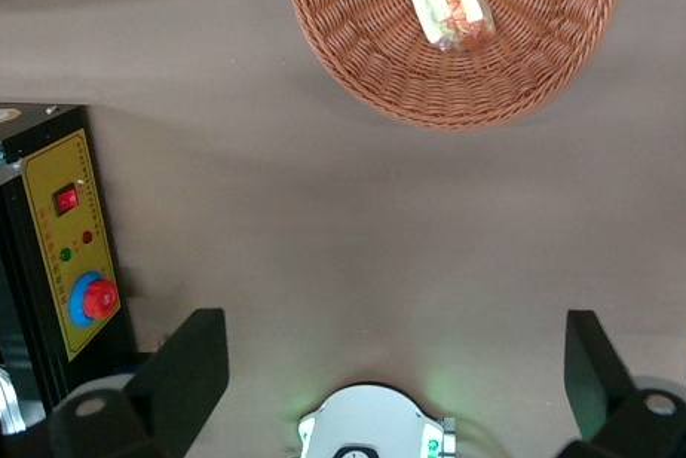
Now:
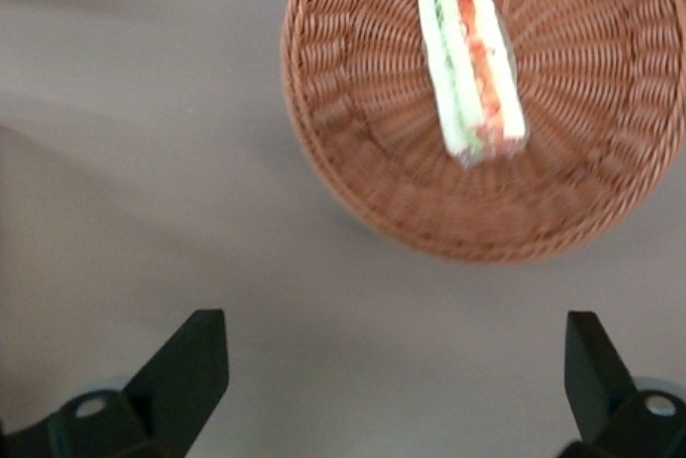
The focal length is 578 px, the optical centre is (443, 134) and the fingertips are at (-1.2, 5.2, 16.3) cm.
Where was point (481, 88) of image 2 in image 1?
out of view
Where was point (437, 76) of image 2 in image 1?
out of view
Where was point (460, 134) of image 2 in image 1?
[435, 28]
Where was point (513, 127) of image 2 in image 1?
[472, 14]
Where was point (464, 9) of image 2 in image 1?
out of view
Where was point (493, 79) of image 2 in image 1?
out of view
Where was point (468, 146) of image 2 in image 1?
[443, 36]
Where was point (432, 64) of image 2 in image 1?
out of view
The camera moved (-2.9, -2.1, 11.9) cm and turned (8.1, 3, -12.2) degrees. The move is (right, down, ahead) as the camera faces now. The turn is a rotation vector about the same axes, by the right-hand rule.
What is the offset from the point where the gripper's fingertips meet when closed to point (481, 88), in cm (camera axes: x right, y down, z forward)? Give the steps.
Match in image 1: out of view, so can't triangulate
Depth by eye: about 34.7 cm
Right of the camera = (x - centre x) * depth / focal length = (481 - 443) * 34.7 / 578 = 2.3 cm
Down from the camera = (y - centre y) * depth / focal length = (88 - 134) * 34.7 / 578 = -2.8 cm
Offset = (right, down, depth) - fingertips = (2.3, -2.8, 34.7) - (-1.2, 5.2, 16.3) = (3.5, -8.0, 18.4) cm
Would closing now pinch that exact spot? no
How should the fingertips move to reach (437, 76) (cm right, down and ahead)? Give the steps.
Match in image 1: out of view, so can't triangulate
Depth by eye: about 36.2 cm
Right of the camera = (x - centre x) * depth / focal length = (437 - 443) * 36.2 / 578 = -0.4 cm
Down from the camera = (y - centre y) * depth / focal length = (76 - 134) * 36.2 / 578 = -3.6 cm
Offset = (right, down, depth) - fingertips = (-0.4, -3.6, 36.2) - (-1.2, 5.2, 16.3) = (0.8, -8.8, 19.9) cm
Would closing now pinch that exact spot? no
